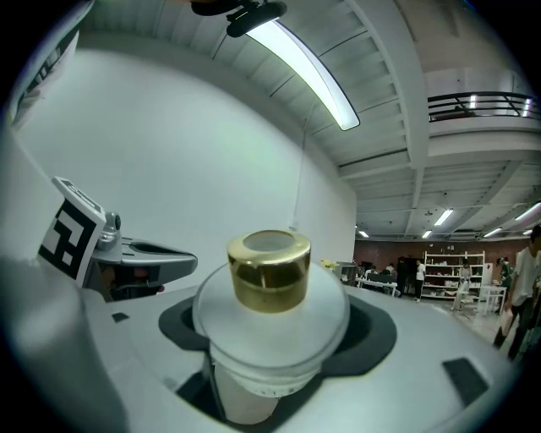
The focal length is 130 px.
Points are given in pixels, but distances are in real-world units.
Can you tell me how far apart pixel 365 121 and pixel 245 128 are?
1.46 meters

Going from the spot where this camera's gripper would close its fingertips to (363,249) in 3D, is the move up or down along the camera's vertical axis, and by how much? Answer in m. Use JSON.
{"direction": "down", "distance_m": 1.171}

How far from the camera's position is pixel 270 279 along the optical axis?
2.47 inches

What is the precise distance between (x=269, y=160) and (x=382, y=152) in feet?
5.90

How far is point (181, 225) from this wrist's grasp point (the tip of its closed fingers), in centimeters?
69.5

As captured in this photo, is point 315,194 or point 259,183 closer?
point 259,183

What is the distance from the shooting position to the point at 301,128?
1.32 meters

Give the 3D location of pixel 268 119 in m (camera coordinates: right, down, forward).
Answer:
(-0.027, -0.910, 1.001)

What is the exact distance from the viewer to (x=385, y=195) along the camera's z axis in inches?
87.08

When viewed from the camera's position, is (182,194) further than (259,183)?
No

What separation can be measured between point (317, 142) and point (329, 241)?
4.461 feet

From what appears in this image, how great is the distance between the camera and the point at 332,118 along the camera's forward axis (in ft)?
4.03

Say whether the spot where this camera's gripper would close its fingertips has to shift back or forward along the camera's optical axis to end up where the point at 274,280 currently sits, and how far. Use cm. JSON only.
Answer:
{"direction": "back", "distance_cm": 4.4}

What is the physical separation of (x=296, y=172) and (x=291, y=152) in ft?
0.67

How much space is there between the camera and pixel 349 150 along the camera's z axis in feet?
5.27

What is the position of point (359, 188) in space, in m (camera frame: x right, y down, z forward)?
(1.791, -0.616, 2.252)

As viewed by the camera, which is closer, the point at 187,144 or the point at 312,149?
the point at 187,144

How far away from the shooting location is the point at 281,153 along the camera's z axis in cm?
109.3

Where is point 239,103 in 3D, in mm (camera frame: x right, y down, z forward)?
(-256, -927, 807)

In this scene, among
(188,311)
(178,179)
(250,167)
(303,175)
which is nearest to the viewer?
(188,311)

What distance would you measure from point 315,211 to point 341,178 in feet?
3.54

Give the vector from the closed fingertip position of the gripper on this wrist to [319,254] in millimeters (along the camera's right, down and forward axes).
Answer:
(584, 388, 1350)

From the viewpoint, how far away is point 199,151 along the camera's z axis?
65.8 centimetres

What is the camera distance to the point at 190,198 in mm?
640

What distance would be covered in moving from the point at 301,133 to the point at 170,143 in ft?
4.36

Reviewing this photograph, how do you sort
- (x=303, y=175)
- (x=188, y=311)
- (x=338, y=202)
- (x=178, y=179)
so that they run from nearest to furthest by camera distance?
(x=188, y=311)
(x=178, y=179)
(x=303, y=175)
(x=338, y=202)

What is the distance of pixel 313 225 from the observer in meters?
1.38
